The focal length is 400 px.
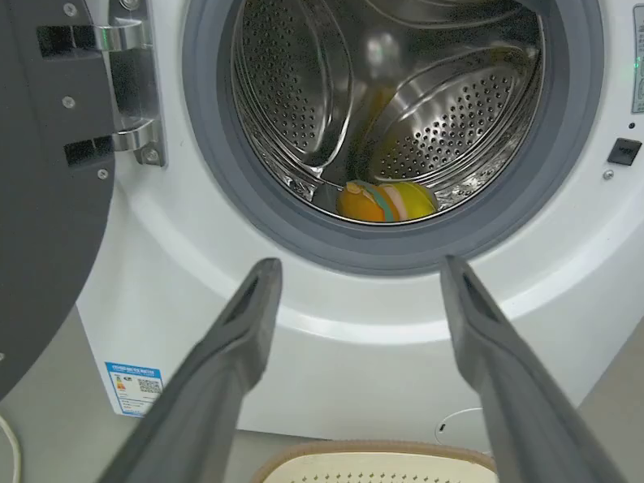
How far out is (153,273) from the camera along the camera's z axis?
0.426m

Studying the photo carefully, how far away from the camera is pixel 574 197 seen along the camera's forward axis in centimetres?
34.3

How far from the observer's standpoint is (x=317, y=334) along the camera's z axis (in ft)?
1.465

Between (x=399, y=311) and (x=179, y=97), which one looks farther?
(x=399, y=311)

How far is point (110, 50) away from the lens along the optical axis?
30.0 cm

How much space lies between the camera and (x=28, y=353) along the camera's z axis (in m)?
0.331

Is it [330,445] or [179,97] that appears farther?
[330,445]

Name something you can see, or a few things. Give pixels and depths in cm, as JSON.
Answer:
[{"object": "plush", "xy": [385, 201], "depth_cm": 59.8}]

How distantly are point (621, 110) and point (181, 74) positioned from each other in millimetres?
362

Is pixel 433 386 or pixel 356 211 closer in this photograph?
pixel 433 386

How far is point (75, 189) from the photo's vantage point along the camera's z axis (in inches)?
12.25

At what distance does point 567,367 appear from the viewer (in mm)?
427

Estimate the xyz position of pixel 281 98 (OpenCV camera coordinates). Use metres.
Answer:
(-0.073, -0.255, 0.723)

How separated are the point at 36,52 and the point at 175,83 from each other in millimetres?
100

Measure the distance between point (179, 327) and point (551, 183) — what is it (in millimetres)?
413

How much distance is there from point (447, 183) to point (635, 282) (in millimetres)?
385

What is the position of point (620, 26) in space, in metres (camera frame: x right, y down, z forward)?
(0.221, -0.162, 0.268)

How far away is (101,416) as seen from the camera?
601 millimetres
